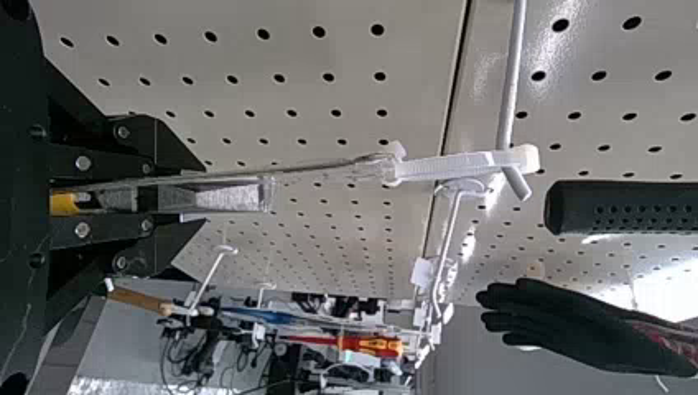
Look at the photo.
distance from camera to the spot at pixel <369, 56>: 18.6 cm.
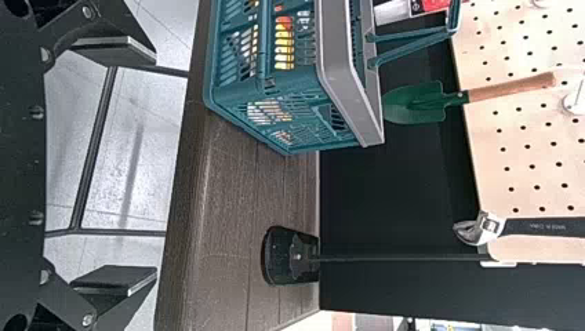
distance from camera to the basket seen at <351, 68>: 23.3 cm.
